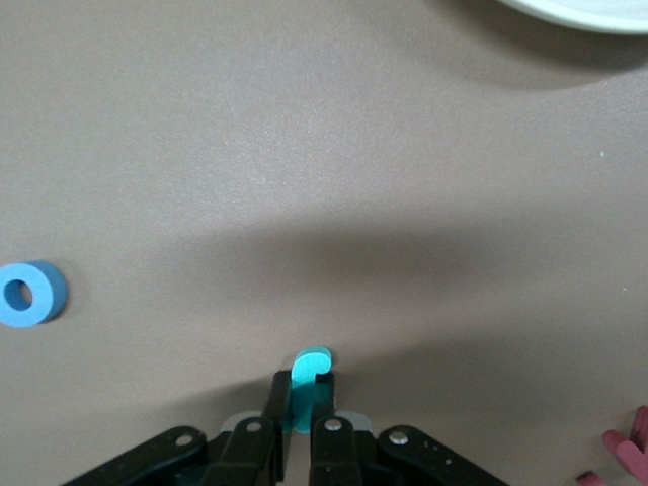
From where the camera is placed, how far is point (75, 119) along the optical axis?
0.473 ft

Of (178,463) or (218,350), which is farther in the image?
(218,350)

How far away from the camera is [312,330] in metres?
0.153

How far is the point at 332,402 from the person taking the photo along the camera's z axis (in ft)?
0.455

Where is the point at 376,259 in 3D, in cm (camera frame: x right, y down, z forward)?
(1.9, 0.5, 15.1)

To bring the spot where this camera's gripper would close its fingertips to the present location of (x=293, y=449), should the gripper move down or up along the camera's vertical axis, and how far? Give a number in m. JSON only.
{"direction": "down", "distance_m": 0.020}

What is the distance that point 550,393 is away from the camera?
0.157 metres

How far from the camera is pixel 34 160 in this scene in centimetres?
14.5

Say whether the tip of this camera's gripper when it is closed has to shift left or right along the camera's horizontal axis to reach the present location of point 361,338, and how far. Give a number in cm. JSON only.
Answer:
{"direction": "right", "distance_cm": 2.4}

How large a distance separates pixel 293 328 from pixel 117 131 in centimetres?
9.9

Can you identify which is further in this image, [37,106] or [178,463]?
[37,106]

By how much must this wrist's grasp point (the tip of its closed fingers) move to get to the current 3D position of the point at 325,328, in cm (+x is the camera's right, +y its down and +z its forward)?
(1.0, -3.1, -1.1)

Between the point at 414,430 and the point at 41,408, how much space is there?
147 millimetres

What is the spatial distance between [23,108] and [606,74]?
216 millimetres

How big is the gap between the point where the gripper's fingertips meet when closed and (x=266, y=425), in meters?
0.048

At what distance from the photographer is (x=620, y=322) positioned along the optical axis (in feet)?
0.508

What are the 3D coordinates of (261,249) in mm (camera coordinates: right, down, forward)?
(-25, 1, 150)

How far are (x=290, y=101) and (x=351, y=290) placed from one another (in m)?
0.074

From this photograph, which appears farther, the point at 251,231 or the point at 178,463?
the point at 251,231

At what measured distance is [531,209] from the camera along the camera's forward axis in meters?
0.150

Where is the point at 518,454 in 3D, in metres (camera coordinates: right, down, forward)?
(0.079, 0.085, 0.160)

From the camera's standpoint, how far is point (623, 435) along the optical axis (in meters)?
0.160

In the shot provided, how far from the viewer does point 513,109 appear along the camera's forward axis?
146 millimetres

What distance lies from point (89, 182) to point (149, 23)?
0.062 meters

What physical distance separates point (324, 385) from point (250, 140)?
3.76 inches
